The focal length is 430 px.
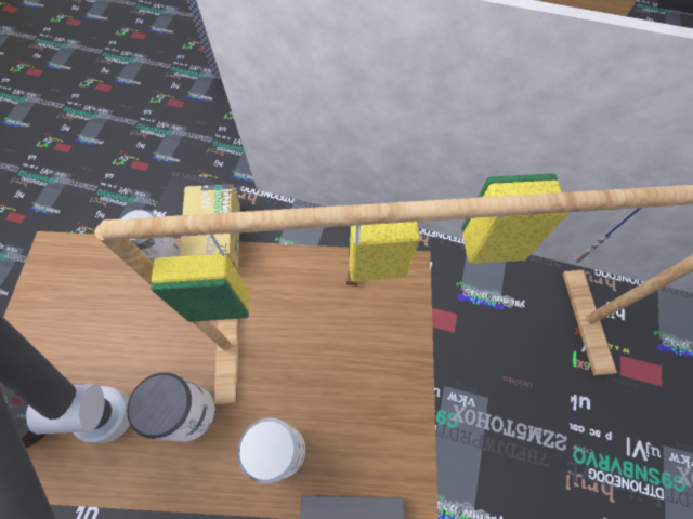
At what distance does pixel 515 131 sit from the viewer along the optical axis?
0.802m

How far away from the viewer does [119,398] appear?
0.575 m

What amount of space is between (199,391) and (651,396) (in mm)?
625

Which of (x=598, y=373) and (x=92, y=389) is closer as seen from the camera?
(x=92, y=389)

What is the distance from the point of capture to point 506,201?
31.1 cm

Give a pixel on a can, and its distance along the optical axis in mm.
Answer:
(270, 451), 470 mm

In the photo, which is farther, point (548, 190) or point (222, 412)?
point (222, 412)

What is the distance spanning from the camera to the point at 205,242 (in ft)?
2.104

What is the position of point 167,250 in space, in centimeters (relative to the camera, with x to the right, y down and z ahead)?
(-25.4, -1.3, 61.3)

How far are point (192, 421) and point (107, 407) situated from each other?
0.130 meters

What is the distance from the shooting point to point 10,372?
16.03 inches

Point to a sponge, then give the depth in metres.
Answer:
[382, 251], 0.370 metres

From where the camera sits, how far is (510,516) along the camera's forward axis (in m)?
0.553

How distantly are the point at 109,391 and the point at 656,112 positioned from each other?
3.009 ft

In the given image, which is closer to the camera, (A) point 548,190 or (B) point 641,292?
(A) point 548,190

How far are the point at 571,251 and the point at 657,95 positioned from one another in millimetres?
509

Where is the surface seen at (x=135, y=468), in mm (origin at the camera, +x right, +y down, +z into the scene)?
(-278, 276, 571)

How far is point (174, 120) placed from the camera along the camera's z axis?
1.873 meters

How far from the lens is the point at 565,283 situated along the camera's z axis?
683 millimetres
